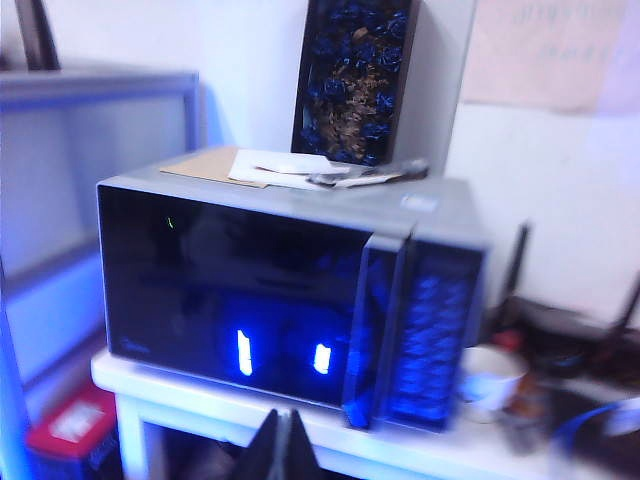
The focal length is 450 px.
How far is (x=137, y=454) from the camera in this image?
2.302 feet

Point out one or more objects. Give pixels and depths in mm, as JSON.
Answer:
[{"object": "door", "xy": [230, 300], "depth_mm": 551}]

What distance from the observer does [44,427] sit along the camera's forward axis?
72.6 cm

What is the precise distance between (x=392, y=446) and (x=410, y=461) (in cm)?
2.7

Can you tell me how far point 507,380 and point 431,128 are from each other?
0.628 meters

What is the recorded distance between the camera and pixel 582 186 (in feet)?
2.673

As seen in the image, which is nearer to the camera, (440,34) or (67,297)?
(67,297)

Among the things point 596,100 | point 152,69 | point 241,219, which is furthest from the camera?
point 152,69

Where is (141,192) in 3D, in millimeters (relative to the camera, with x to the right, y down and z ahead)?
(-212, -53, 525)

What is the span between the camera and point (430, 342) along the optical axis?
0.500 meters

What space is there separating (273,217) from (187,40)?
0.801 m

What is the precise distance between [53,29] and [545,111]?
1.193 meters

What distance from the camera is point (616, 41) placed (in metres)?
0.732

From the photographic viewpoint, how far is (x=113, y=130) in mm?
843

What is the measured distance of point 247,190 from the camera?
55.5cm

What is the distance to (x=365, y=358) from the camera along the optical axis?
49.4cm

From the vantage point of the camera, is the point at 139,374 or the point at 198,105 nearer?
the point at 139,374

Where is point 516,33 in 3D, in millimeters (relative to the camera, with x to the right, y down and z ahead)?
(318, -342, 762)
